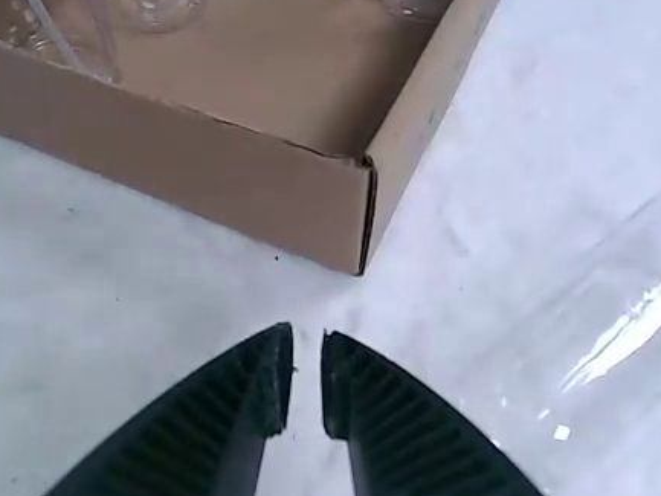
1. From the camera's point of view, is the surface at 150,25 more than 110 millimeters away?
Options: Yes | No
Yes
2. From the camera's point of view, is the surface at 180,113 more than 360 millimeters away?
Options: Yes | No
No
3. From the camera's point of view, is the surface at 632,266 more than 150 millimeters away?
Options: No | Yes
Yes
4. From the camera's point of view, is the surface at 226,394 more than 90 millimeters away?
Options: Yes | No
Yes
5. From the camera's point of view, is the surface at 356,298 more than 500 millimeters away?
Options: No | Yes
No
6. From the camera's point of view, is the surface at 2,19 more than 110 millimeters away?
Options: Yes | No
Yes
